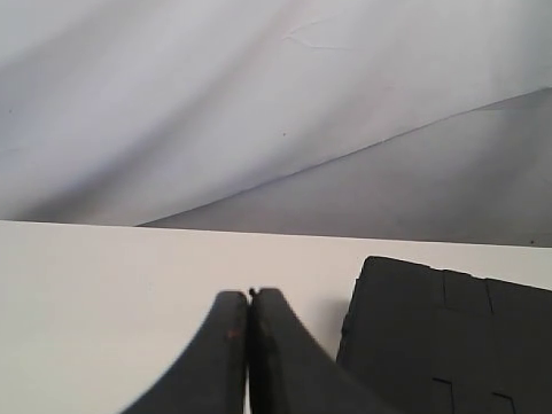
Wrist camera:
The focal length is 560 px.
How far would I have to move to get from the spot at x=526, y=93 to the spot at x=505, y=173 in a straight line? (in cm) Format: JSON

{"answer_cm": 14.5}

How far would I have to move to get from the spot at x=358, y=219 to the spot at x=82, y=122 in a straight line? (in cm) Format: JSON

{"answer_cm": 51.1}

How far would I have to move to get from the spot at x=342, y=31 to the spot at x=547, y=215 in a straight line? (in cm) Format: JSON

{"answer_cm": 52.2}

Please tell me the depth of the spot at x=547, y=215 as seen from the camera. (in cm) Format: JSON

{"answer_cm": 107.9}

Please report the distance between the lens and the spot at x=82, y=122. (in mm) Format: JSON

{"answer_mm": 886}

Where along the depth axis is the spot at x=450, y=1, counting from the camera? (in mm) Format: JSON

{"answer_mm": 904}

